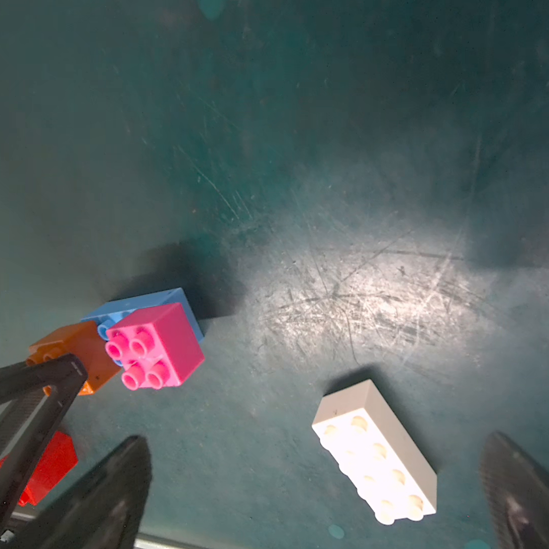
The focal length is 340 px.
Hey, how wide's the white brick?
A: 3.7 cm
B: 7.8 cm
Answer:
A: 3.7 cm
how far away is the white brick from the camera in this shot
A: 9.5 cm
B: 16.1 cm
Answer:
B: 16.1 cm
